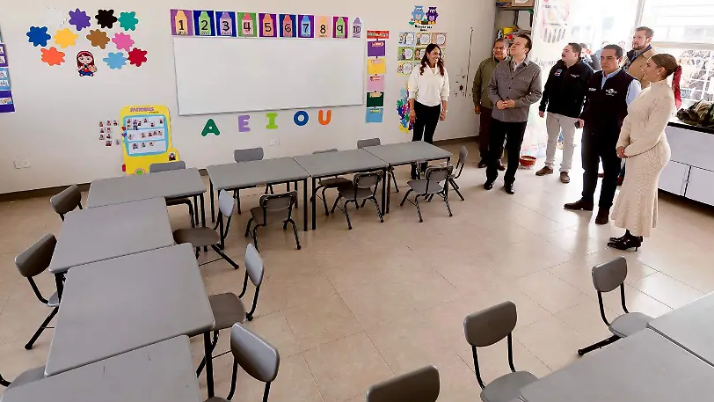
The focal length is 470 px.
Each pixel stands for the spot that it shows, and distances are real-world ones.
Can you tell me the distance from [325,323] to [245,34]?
13.4 feet

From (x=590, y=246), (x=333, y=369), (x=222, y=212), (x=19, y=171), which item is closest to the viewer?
(x=333, y=369)

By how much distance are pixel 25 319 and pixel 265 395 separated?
226cm

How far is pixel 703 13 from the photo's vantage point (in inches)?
214

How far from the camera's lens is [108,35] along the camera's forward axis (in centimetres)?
525

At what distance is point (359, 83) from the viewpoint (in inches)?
267

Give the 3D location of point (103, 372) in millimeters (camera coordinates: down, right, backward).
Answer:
(637, -947, -1817)

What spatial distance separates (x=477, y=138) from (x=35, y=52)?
6.30m

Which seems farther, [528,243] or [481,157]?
[481,157]

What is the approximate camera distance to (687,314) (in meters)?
2.13

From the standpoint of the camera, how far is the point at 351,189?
16.5ft

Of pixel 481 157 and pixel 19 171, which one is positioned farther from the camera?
pixel 481 157

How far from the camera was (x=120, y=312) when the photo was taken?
7.15 feet

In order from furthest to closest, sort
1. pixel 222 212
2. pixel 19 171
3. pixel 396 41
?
1. pixel 396 41
2. pixel 19 171
3. pixel 222 212

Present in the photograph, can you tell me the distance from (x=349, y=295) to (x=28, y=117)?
4.17 m

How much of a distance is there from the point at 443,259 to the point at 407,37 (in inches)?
158

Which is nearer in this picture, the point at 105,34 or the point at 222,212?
the point at 222,212

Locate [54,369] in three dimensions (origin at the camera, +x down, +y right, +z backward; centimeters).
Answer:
(63, -113, -182)

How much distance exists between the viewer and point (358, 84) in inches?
267

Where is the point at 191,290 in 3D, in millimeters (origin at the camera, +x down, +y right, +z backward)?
(436, -812, -2358)

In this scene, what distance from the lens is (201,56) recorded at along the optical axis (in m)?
5.74

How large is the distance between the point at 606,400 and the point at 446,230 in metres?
3.21

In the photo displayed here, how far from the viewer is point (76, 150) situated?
5480 millimetres
